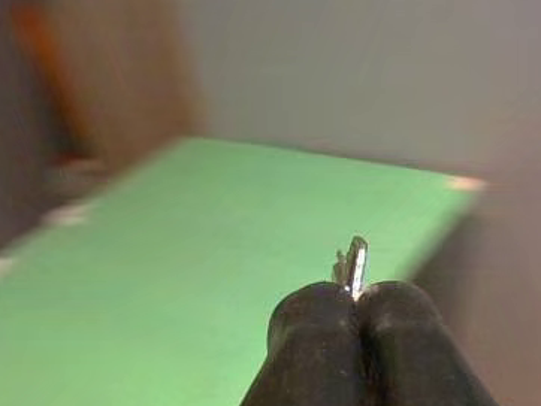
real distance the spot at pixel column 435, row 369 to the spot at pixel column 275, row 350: 0.021 metres
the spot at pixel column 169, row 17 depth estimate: 0.799 metres
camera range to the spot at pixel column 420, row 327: 0.072 metres
